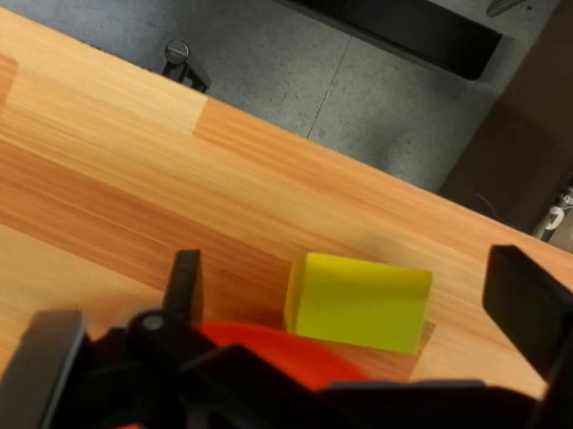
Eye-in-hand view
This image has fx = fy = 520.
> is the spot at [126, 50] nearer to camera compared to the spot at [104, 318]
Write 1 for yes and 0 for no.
0
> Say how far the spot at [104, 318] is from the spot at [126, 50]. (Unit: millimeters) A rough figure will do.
Around 619 millimeters.
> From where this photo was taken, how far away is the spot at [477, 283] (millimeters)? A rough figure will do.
212 millimeters, roughly.
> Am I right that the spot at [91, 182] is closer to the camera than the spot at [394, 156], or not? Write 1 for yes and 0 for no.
1
